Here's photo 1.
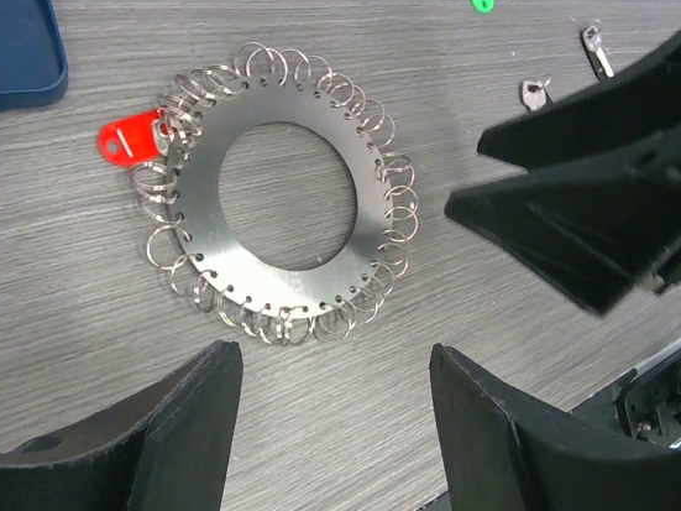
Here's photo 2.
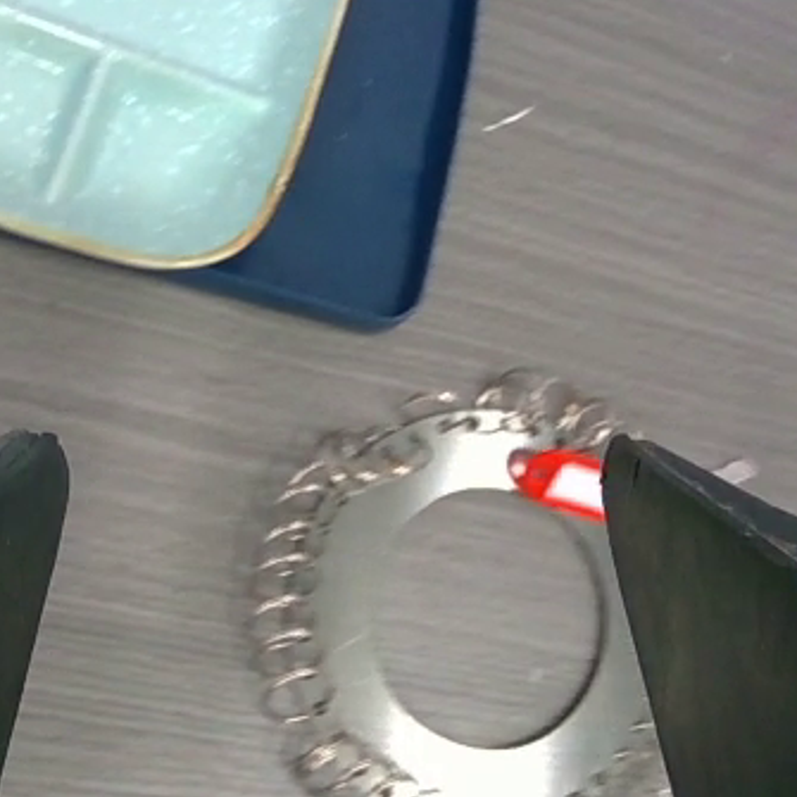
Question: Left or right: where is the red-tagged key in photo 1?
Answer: Left.

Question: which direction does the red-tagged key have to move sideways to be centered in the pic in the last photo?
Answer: Left.

